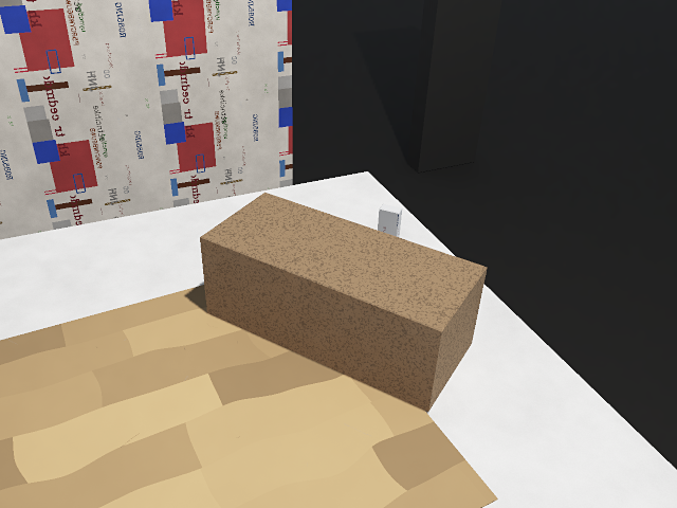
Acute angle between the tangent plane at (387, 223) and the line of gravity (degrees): 0
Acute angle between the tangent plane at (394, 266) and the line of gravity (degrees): 90
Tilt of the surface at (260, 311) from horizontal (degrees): 90
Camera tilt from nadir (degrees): 55
